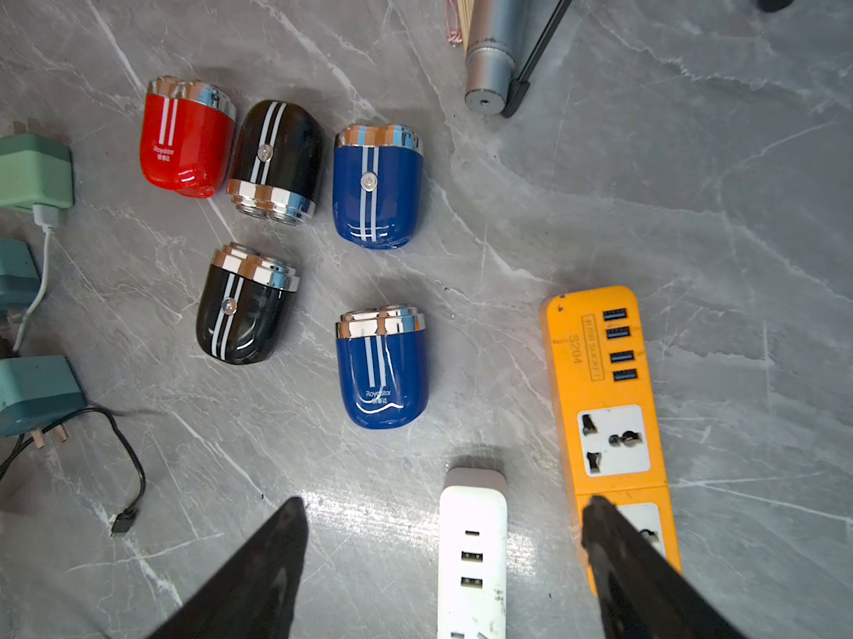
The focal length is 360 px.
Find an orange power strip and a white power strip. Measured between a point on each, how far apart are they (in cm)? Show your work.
Orange power strip: pixel (608, 399), depth ≈ 19.7 cm
White power strip: pixel (472, 554), depth ≈ 21.4 cm
Gap across the image ≈ 11.6 cm
Depth gap = 21.4 − 19.7 = 1.7 cm
Distance = √(gap across the image² + depth gap²) = √(11.6² + 1.7²) = 11.7 cm
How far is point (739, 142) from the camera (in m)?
0.219
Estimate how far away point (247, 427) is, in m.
0.259
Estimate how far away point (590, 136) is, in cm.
23.1
